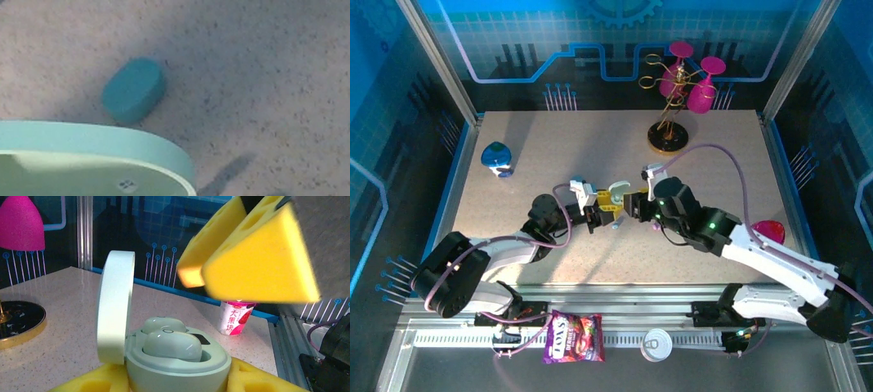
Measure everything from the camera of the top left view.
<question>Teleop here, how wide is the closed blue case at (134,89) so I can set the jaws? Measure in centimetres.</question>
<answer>~4.4 cm.</answer>
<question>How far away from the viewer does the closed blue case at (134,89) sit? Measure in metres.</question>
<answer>~0.414 m.</answer>
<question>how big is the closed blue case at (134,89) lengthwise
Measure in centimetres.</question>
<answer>~6.3 cm.</answer>
